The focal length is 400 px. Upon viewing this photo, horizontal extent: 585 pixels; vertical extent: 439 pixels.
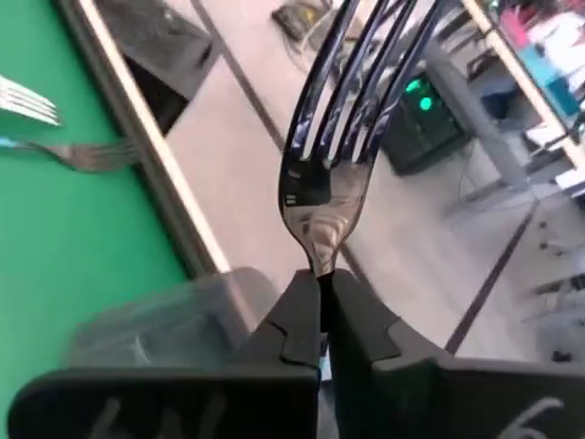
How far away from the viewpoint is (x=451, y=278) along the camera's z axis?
8.233 feet

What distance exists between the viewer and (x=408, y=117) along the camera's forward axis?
2.540m

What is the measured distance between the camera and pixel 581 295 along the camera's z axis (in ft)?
10.144

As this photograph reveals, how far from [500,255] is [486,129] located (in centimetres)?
131.4

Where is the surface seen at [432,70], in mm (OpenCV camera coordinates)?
(835, -895, 2410)

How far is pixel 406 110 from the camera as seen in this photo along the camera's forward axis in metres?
2.534

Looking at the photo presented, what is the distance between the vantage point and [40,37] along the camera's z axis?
335 millimetres

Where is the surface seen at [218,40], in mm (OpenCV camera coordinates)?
(-385, -931, 2055)

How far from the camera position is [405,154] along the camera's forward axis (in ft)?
8.544

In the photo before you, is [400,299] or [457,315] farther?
[457,315]

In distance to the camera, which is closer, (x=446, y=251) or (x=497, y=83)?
(x=497, y=83)

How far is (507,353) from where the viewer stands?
2565mm

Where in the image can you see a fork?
[335, 116]

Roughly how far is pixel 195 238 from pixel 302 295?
25.4 cm

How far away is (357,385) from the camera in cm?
6.7

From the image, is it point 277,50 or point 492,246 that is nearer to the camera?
point 277,50

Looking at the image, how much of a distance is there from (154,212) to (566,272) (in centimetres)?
447.3

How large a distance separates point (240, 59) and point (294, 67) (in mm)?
446
